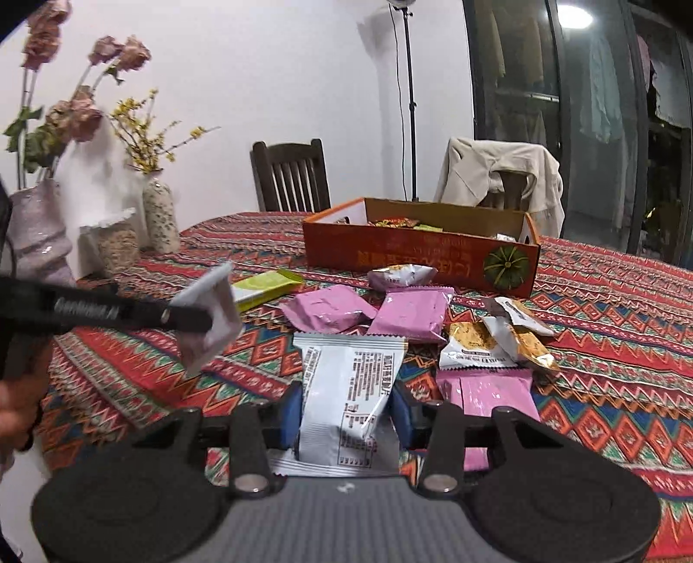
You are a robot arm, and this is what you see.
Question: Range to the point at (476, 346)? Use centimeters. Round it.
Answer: Around 26 cm

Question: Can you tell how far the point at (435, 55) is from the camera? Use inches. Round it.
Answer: Around 56 in

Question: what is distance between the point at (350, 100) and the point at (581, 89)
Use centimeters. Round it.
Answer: Around 170 cm

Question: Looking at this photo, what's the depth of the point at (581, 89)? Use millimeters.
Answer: Around 1391 mm

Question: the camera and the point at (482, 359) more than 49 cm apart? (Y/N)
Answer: N

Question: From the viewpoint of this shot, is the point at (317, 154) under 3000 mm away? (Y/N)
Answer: Y

